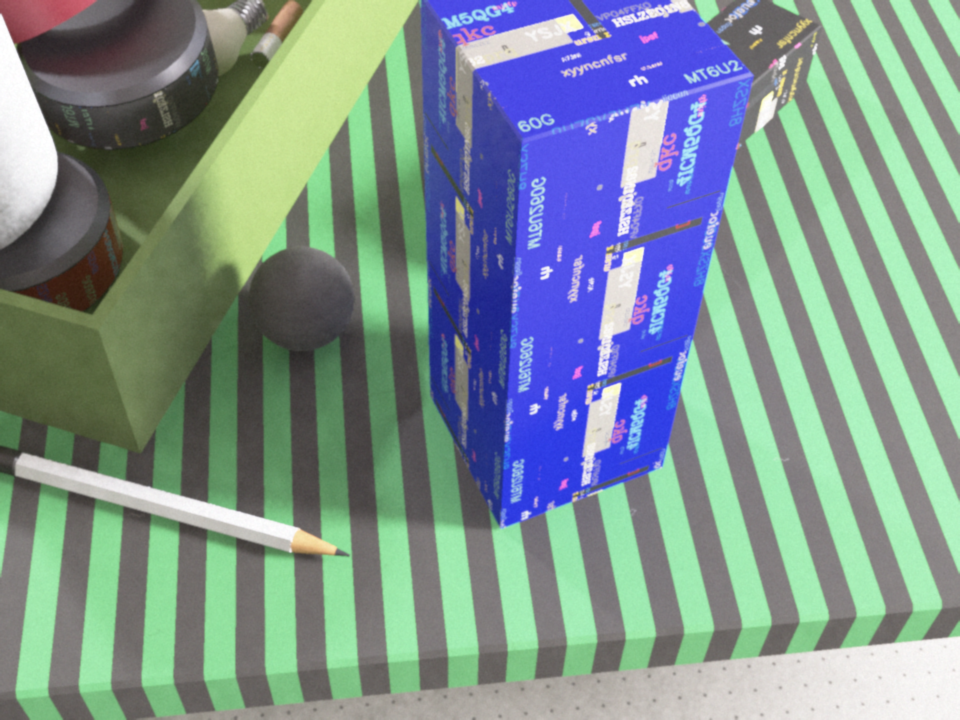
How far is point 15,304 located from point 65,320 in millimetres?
20

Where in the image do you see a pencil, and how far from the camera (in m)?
[163, 503], 0.468 m

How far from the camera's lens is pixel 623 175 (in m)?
0.351

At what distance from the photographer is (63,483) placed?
0.476 m

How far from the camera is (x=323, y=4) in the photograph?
55.3 centimetres

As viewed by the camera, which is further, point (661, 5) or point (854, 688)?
point (854, 688)

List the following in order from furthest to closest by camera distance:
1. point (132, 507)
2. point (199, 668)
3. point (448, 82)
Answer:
point (132, 507), point (199, 668), point (448, 82)

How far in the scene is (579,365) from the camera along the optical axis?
0.413 meters

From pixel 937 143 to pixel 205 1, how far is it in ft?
1.251

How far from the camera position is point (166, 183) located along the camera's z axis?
584 millimetres

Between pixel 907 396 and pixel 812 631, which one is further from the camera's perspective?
pixel 907 396

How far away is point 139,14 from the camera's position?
1.860ft

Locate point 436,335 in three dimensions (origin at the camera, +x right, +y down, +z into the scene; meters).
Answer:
(-0.016, -0.009, 0.471)

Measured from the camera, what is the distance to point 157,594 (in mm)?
455

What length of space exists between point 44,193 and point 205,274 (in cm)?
7.5

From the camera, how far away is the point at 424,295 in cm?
54.7

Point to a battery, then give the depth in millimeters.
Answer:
[276, 34], 638 millimeters

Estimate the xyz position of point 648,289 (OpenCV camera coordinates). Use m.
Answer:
(0.053, -0.022, 0.398)

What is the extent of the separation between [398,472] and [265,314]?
8.2 cm
